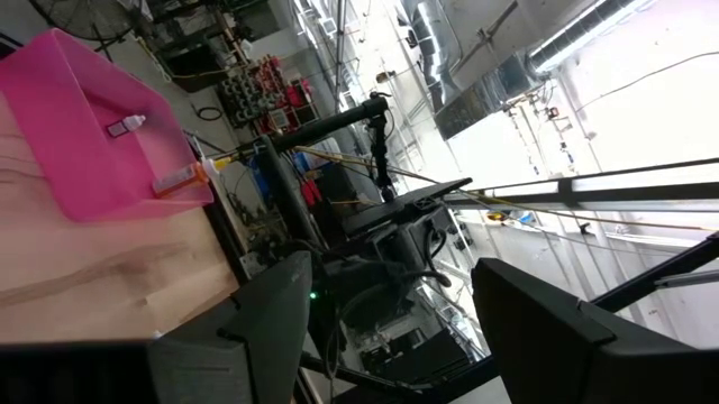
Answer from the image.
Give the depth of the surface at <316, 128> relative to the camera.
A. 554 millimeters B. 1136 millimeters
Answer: B
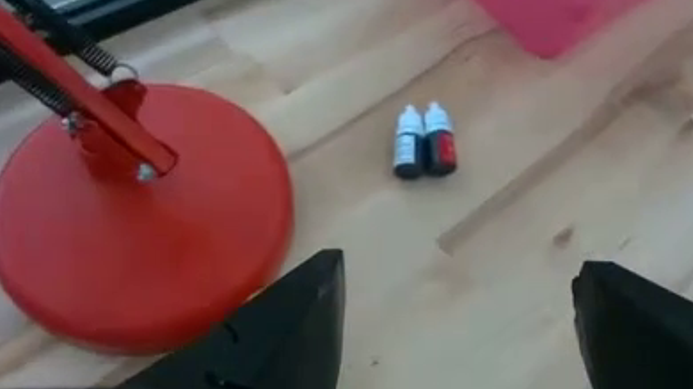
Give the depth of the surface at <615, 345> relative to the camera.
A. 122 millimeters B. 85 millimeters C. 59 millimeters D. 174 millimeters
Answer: B
